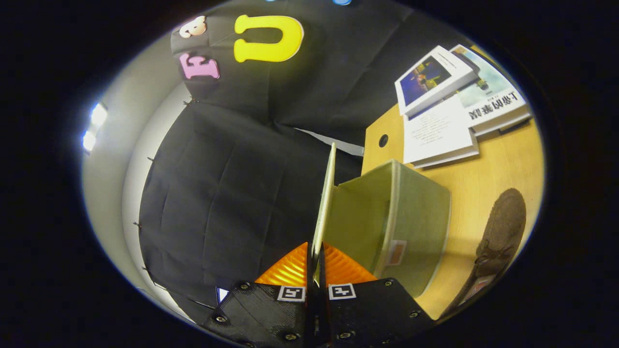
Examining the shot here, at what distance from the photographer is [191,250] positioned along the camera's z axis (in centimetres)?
68.2

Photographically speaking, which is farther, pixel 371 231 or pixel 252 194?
pixel 252 194

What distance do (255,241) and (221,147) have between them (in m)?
0.708

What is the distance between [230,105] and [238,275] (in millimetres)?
1275

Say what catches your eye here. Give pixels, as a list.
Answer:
- brown shoe (500,232)
- table (488,188)

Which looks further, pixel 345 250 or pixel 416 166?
pixel 345 250

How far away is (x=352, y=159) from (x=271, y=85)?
719 mm

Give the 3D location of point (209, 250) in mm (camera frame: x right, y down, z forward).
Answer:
(-650, 490, 719)

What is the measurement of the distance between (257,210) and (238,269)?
1.528ft

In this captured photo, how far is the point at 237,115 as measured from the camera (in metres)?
0.914

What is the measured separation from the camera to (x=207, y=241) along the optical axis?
0.732 metres

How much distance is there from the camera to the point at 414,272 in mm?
161

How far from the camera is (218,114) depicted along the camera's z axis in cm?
88.8

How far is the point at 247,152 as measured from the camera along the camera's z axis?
91.1 cm

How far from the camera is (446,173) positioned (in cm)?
24.5

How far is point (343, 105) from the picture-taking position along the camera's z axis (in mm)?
668

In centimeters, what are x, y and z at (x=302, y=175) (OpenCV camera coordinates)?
(-8.1, -3.1, 94.5)

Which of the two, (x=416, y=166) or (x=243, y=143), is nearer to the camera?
(x=416, y=166)
